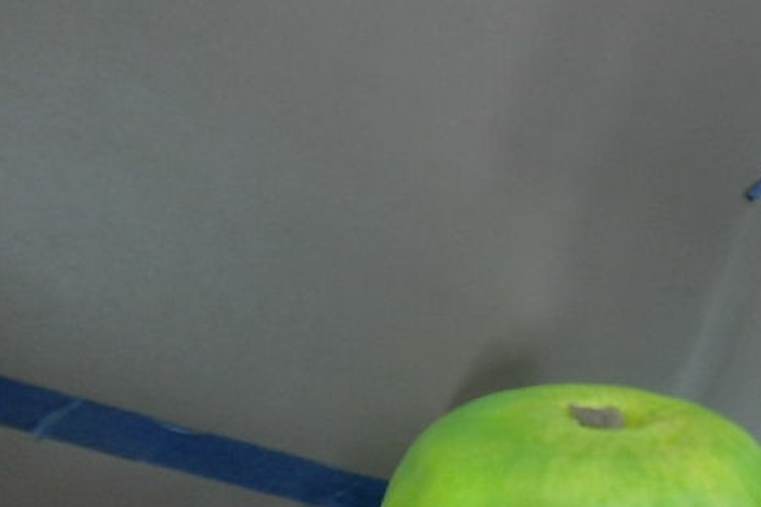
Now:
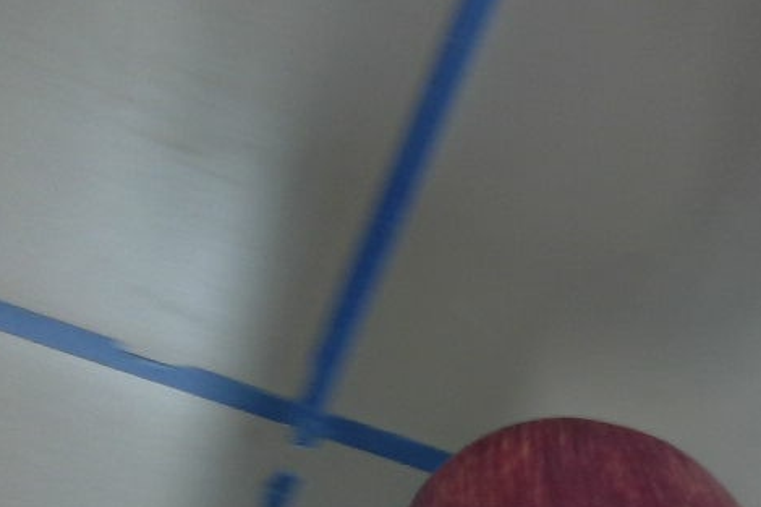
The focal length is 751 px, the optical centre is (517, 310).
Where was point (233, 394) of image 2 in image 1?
out of view
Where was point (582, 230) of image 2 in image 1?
out of view
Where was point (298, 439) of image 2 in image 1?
out of view
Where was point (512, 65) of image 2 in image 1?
out of view
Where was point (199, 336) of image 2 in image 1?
out of view
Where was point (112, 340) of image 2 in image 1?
out of view
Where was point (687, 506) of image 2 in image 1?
moved
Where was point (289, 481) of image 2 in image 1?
out of view
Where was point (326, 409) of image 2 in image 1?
out of view
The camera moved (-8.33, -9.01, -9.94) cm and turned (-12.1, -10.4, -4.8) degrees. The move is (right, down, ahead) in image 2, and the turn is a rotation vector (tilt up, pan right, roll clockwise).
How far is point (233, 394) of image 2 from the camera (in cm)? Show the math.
Match in image 1: out of view, so can't triangulate
Depth by eye ≈ 24.9 cm
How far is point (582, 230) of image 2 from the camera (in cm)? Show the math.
Match in image 1: out of view, so can't triangulate
Depth by eye ≈ 23.6 cm
